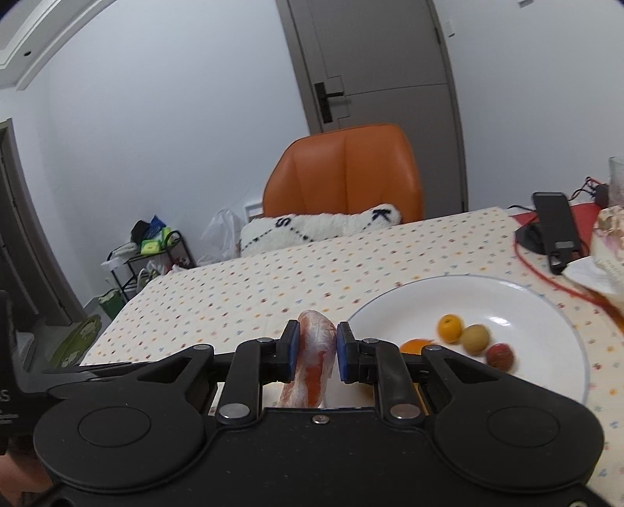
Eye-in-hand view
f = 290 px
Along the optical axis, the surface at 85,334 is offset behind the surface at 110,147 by 0.24 metres.
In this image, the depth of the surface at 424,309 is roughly 0.26 metres.
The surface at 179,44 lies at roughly 1.26 metres from the camera.
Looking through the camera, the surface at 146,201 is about 1.73 metres away.
